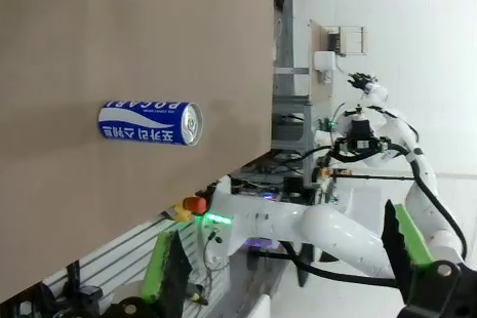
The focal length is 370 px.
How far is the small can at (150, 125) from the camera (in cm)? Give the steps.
Real size ≈ 4.9 cm
Endpoints: (150, 142), (151, 102)
Size in the image = √((151 - 150)² + (142 - 102)²) = 40 px
Distance from the camera = focal length · real size / size in the image = 370 · 4.9 / 40 = 45.3 cm
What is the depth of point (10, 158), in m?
0.327
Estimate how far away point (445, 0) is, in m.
4.000
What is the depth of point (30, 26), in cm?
33.5
